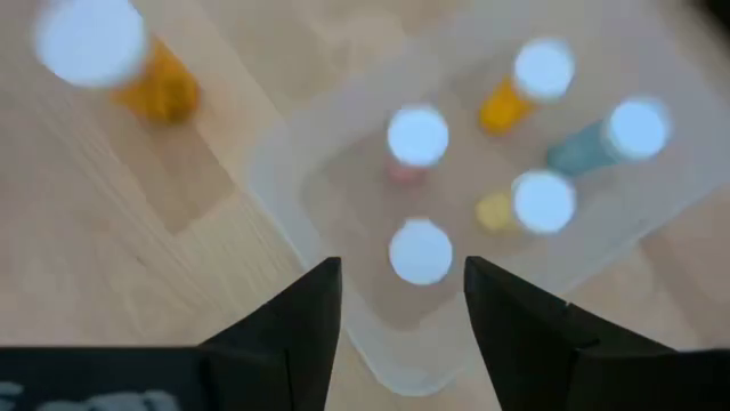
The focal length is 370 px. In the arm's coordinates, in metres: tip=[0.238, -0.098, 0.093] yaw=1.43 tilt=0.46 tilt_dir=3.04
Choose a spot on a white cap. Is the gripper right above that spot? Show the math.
White cap: pixel (422, 250)
Spot straight below the gripper: (394, 263)
Gap right in the image: about 0.011 m
Gap up in the image: about 0.006 m
Image right, in the arm's axes = (cos(yaw), sin(yaw)) = (cos(1.43), sin(1.43)) = (0.140, 0.990)
Image up, in the arm's axes = (-sin(yaw), cos(yaw)) = (-0.990, 0.140)
Move = gap right * image right + gap up * image up = 0.011 * (0.140, 0.990) + 0.006 * (-0.990, 0.140) = (-0.004, 0.012) m
New position = tip + move = (0.238, -0.098) + (-0.004, 0.012) = (0.234, -0.086) m
Length of the move = sqrt((-0.004)^2 + 0.012^2) = 0.013 m
Lined up (within 0.02 m)? 0.013 < 0.02, so yes
